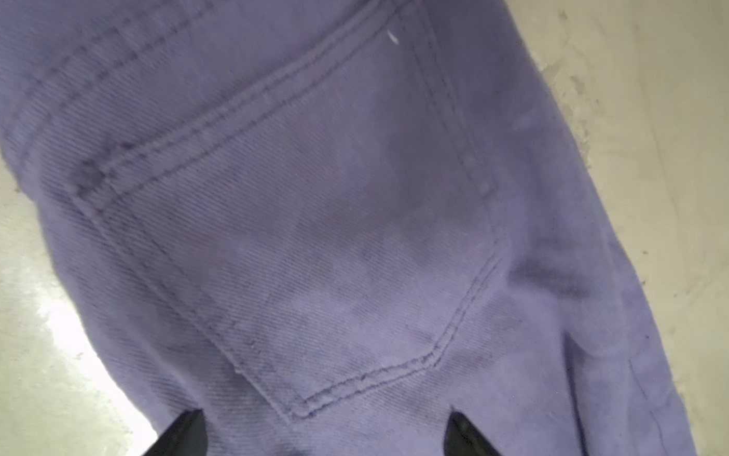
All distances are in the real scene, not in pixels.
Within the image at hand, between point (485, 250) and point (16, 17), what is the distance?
164 mm

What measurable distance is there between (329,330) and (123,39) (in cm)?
10.2

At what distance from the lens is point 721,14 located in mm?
211

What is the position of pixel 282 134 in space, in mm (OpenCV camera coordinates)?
(-27, -27, 108)

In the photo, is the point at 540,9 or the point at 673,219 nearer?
the point at 540,9

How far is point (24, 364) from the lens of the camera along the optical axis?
11.6 cm

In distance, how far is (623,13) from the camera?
191 millimetres

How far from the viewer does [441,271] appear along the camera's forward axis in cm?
14.0

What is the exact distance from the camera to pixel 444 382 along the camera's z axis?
14.9 cm

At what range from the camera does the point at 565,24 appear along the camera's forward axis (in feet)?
0.591

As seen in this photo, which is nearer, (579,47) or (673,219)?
(579,47)

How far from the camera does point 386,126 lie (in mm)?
127

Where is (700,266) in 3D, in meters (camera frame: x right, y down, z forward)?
(0.192, 0.021, 0.224)

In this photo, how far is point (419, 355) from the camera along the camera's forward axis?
142 millimetres

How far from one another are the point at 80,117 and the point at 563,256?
0.173m

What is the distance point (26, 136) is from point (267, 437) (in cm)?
11.0

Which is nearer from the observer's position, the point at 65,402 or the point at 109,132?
the point at 109,132

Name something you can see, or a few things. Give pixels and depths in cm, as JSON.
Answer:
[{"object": "back pocket", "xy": [301, 229], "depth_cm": 11.4}]
